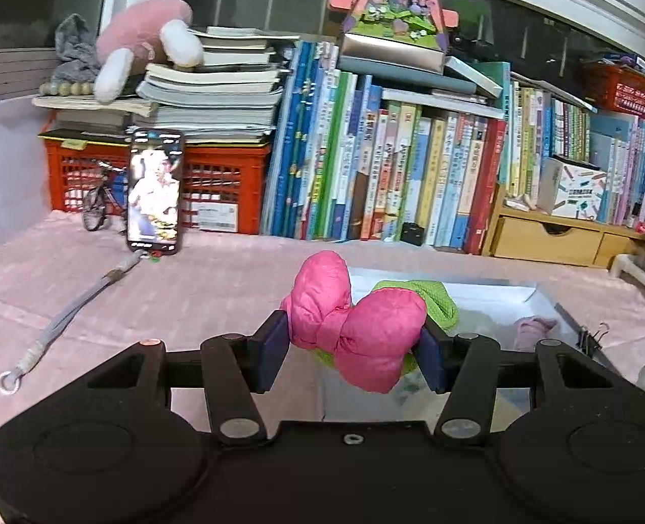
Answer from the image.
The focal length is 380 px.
the white tray at (507, 290) depth - 44.6 cm
pink tablecloth (x, y) - (153, 294)
